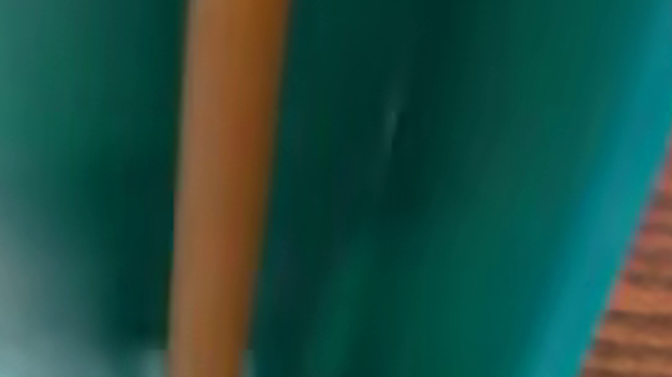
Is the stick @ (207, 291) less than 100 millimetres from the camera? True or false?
true
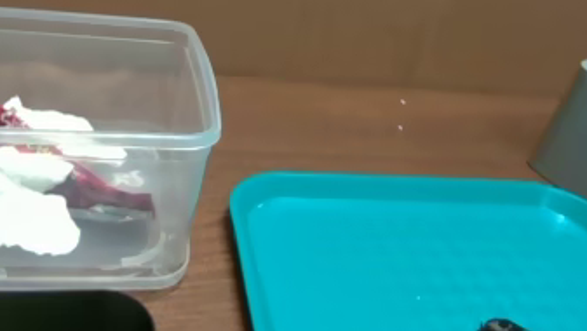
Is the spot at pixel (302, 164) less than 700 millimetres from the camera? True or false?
true
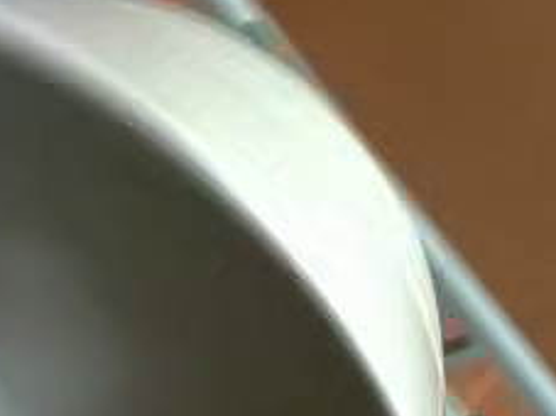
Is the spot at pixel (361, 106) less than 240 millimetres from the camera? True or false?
false
